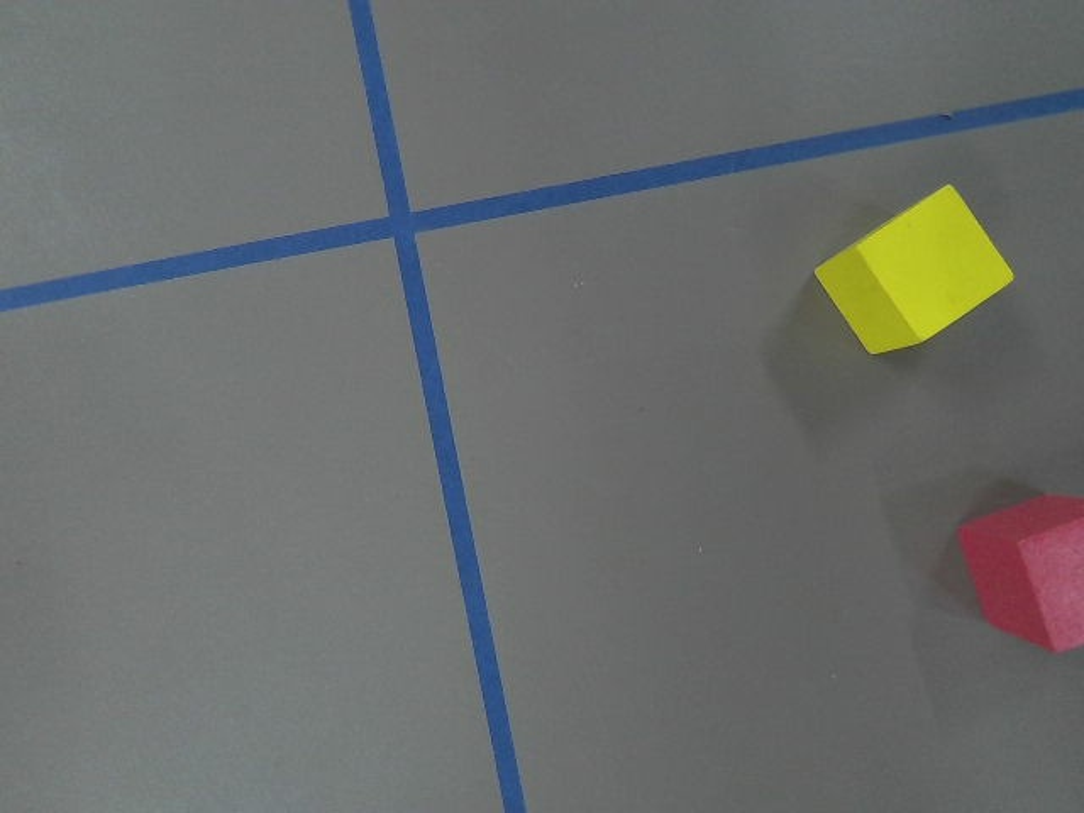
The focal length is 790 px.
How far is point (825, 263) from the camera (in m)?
0.364
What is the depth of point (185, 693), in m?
0.370
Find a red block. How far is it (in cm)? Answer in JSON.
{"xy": [1025, 549], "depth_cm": 33.2}
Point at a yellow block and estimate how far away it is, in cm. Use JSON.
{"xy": [927, 266], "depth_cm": 32.9}
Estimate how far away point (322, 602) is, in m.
0.372
